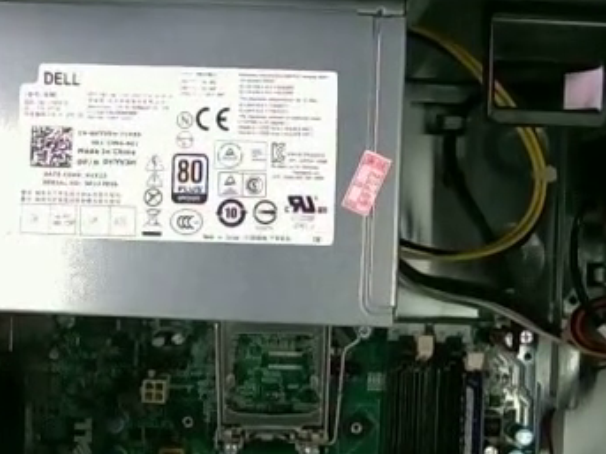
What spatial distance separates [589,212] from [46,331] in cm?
24.9

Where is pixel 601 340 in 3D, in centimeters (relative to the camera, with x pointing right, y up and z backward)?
(12.3, -4.7, -29.1)

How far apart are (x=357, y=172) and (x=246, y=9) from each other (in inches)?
1.89

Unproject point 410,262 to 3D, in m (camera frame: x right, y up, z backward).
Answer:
(0.049, -0.017, -0.324)

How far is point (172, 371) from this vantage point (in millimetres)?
306

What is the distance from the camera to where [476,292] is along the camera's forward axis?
1.040 feet

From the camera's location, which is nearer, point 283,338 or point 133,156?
point 133,156

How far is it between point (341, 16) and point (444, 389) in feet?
0.619

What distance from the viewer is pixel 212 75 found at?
17.1cm

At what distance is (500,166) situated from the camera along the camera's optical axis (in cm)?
33.1

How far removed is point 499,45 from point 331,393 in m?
0.182

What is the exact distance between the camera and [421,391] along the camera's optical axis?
307 mm

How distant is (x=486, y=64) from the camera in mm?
179

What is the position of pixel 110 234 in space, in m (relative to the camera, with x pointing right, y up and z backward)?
(-0.047, -0.002, -0.168)

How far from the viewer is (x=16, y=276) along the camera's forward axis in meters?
0.166

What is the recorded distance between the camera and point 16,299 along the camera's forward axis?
0.544ft

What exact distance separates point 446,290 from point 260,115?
17.0 cm

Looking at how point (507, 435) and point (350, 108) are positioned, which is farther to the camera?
point (507, 435)

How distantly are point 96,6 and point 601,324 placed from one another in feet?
0.656

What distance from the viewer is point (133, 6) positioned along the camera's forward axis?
0.170m
